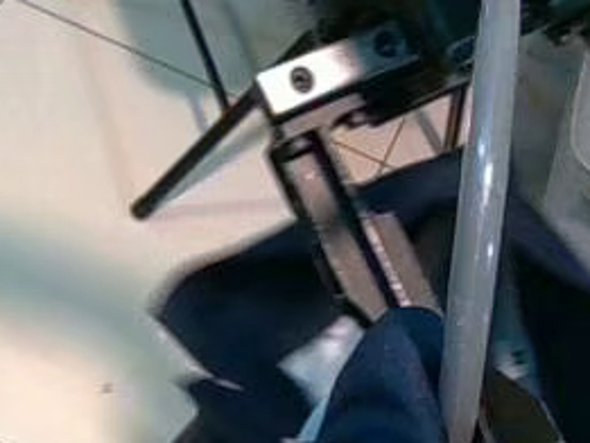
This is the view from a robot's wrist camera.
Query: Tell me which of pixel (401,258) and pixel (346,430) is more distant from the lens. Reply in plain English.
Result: I'd go with pixel (401,258).
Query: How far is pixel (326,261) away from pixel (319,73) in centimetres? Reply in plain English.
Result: Somewhere around 3.9 cm.
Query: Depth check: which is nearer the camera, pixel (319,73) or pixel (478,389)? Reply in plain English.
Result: pixel (478,389)
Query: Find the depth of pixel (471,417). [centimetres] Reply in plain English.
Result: I'd say 8.5 cm.
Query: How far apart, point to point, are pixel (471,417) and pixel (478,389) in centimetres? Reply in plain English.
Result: Close to 0.3 cm.
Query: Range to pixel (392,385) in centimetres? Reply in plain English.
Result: Close to 8.6 cm.
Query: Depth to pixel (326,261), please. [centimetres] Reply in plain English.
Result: It's roughly 19.5 cm from the lens.
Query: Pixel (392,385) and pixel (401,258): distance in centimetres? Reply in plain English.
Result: Roughly 11.2 cm in a straight line.
